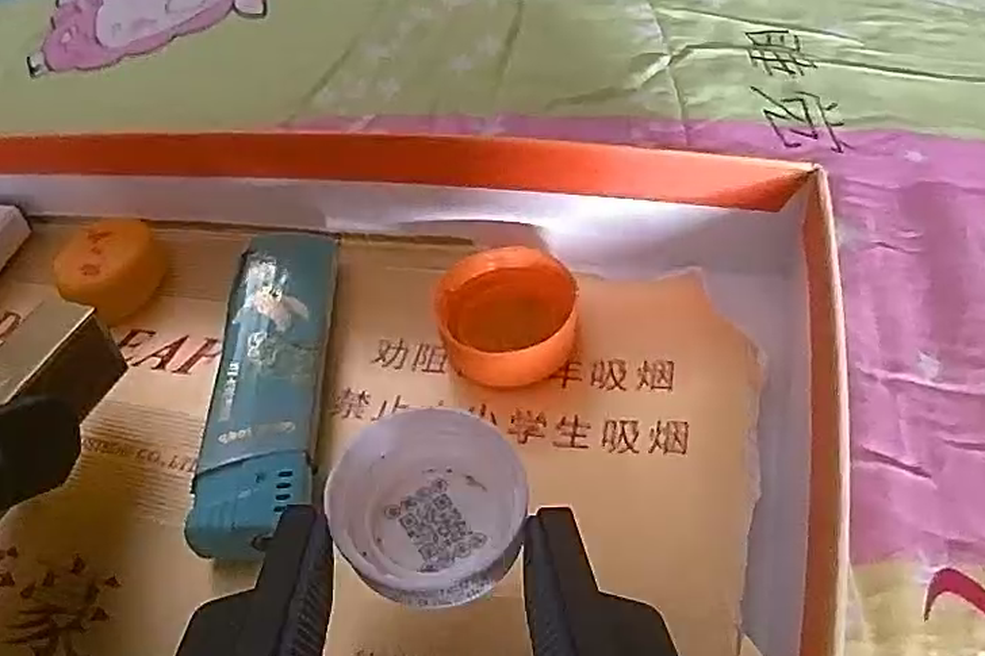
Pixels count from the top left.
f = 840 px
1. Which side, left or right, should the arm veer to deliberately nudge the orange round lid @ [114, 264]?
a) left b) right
a) left
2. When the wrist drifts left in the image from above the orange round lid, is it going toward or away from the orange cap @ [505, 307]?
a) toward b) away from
b) away from
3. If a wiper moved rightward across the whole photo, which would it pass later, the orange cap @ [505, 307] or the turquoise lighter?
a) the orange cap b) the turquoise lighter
a) the orange cap
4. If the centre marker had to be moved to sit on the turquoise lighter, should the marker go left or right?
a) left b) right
a) left
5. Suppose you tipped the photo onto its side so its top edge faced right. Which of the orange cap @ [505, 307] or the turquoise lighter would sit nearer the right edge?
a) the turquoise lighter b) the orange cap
b) the orange cap
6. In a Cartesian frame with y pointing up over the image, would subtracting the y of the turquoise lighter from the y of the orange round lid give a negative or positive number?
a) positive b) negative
a) positive
